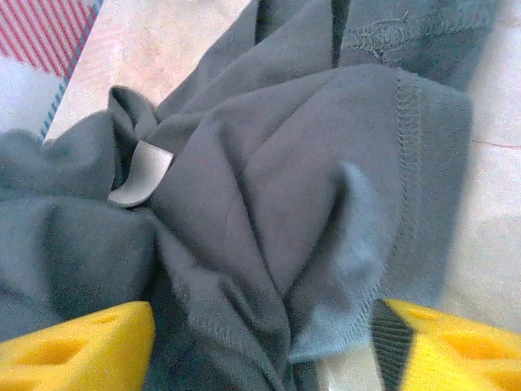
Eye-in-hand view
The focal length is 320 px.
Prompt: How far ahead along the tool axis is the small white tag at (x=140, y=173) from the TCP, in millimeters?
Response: 99 mm

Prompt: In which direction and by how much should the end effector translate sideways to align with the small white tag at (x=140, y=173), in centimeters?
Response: left 6.7 cm

